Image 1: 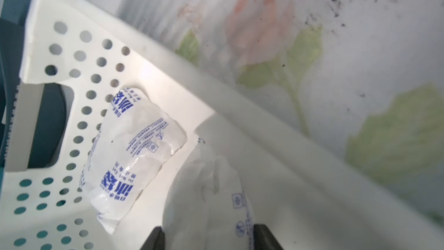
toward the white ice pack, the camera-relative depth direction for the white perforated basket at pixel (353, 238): farther
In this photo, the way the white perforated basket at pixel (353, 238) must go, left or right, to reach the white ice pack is left.
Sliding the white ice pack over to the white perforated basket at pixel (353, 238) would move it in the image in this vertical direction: down.
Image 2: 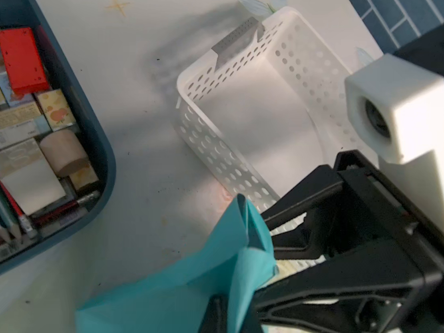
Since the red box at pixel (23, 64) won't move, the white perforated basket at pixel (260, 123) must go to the left in the image to meet it.
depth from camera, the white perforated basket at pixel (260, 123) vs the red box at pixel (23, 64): farther
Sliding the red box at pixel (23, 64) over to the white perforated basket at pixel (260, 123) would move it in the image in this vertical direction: down.
